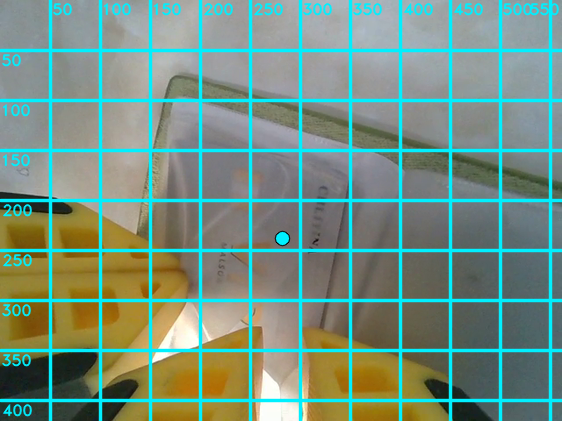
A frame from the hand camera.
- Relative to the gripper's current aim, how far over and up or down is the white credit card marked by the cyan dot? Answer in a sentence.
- Shift 0.0 centimetres to the left and 2.5 centimetres up.
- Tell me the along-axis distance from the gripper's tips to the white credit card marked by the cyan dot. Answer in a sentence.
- The white credit card marked by the cyan dot is 1.4 centimetres ahead.
